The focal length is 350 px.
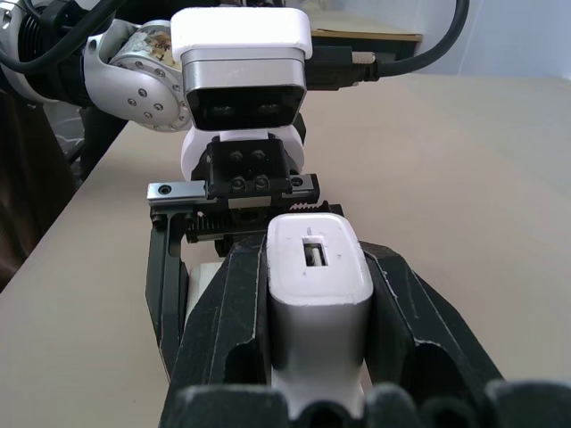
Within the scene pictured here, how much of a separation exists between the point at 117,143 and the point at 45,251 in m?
0.289

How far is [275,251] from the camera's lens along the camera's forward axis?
8.3cm

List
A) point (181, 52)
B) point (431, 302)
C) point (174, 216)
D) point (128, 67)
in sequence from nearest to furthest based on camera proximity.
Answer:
point (431, 302)
point (181, 52)
point (174, 216)
point (128, 67)

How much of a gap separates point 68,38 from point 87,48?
0.249 feet

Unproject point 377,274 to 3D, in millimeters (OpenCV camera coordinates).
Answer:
(21, 13, 74)

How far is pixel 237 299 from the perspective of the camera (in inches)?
2.56

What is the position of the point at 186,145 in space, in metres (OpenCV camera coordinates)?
(-0.048, -0.034, 0.182)

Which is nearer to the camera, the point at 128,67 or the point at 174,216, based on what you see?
the point at 174,216

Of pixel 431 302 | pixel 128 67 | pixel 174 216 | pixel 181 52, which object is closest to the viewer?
pixel 431 302

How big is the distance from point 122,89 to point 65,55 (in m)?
0.062

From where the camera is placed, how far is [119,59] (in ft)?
0.708

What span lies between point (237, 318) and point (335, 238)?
35 millimetres

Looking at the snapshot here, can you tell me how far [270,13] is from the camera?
0.117 metres

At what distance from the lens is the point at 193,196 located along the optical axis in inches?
6.11

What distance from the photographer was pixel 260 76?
118mm

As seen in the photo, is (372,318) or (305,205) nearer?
(372,318)

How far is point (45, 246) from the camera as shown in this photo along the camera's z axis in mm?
231

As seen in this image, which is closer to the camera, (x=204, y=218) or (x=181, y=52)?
(x=181, y=52)

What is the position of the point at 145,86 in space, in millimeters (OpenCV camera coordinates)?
(-84, -78, 219)

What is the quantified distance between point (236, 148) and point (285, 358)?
4.07 inches

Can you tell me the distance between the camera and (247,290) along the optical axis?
0.221ft

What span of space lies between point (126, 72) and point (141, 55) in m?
0.015

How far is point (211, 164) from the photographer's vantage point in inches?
6.06
